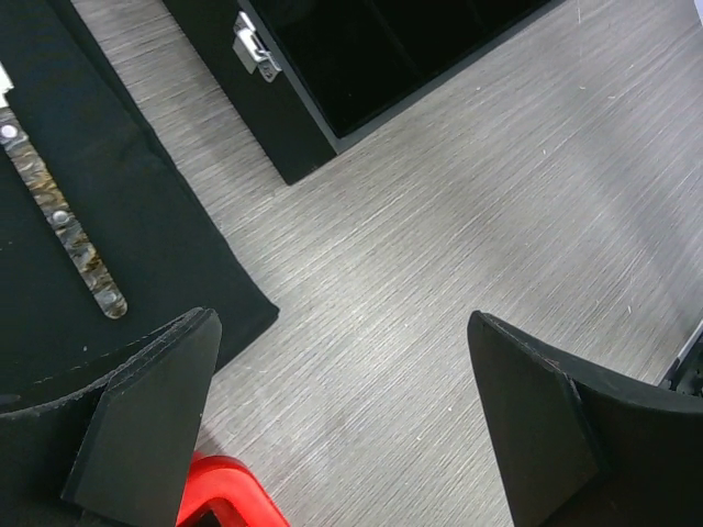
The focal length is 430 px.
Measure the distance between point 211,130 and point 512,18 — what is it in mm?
226

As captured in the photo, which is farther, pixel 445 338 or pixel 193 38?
pixel 445 338

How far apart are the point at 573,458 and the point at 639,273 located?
47.1 centimetres

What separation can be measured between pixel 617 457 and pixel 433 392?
272mm

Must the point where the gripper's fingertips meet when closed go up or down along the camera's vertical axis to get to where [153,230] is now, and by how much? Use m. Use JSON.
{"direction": "up", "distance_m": 0.038}

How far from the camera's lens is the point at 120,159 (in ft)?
0.767

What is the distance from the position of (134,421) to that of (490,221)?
329 millimetres

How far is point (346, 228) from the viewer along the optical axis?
0.304 metres

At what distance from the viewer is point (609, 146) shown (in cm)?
45.1

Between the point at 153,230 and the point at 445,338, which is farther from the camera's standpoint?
the point at 445,338

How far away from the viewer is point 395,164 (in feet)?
1.071

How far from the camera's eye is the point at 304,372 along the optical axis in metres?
0.284

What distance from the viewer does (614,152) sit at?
0.456 metres

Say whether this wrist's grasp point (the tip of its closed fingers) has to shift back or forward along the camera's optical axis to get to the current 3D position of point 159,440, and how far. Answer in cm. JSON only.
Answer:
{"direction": "back", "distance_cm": 4.7}

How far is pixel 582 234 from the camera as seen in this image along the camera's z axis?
1.389ft

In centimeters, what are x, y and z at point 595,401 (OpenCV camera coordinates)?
(4.1, 2.3, 7.3)

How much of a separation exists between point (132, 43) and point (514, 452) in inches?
11.07

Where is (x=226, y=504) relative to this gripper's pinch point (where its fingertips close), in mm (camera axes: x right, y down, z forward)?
(-52, 87, 39)

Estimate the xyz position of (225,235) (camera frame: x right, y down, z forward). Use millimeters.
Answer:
(-78, -19, 266)

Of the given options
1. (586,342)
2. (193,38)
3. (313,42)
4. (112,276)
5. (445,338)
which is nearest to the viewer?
(112,276)

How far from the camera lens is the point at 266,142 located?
269mm

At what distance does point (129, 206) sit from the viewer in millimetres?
234

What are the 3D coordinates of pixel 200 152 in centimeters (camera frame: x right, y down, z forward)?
(-9.3, -6.9, 26.1)

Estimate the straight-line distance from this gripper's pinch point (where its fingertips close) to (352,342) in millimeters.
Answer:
155

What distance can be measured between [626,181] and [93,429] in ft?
1.740

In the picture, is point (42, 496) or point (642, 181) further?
point (642, 181)

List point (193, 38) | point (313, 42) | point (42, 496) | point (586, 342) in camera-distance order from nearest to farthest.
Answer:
point (42, 496), point (193, 38), point (313, 42), point (586, 342)
